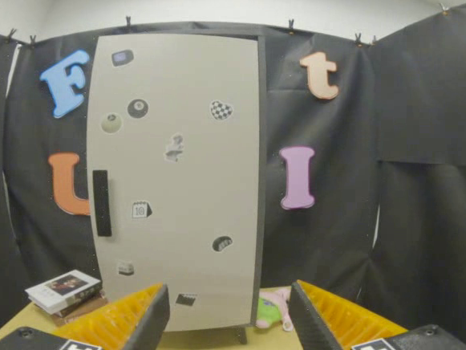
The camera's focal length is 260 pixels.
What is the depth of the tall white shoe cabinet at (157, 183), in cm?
58.1
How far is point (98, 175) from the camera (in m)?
0.534
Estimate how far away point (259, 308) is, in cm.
77.7
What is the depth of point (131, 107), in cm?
52.1
